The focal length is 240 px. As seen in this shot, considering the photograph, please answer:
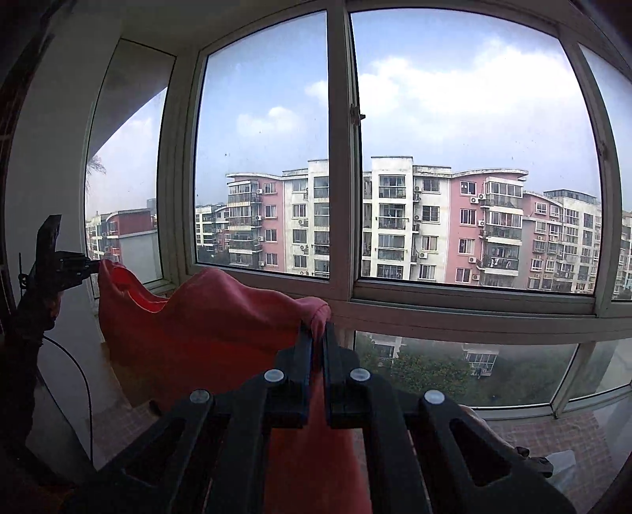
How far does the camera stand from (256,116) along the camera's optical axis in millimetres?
702

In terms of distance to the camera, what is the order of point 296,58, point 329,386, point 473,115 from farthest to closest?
1. point 296,58
2. point 473,115
3. point 329,386

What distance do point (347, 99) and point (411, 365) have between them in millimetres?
803

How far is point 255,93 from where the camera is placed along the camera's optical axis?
68.7cm

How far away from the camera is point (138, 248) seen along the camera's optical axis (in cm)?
81.7

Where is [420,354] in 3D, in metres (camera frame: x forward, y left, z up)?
(0.664, -0.314, -0.275)

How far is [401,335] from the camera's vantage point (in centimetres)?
59.5

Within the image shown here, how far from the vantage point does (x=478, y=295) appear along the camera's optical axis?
0.548m

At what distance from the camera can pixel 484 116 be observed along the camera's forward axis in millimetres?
464

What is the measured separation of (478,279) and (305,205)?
53.7 cm

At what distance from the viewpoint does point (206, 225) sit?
33.82 inches

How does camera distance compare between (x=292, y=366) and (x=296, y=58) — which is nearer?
(x=292, y=366)

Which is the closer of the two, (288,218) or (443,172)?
(443,172)

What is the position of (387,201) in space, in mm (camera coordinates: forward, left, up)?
(627, -190, 168)

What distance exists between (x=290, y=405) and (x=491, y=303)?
2.215 ft

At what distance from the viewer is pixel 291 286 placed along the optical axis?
71.1cm

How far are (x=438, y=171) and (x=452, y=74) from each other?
0.326m

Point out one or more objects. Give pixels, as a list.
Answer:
- cable (84,376)
- T-shirt (205,328)
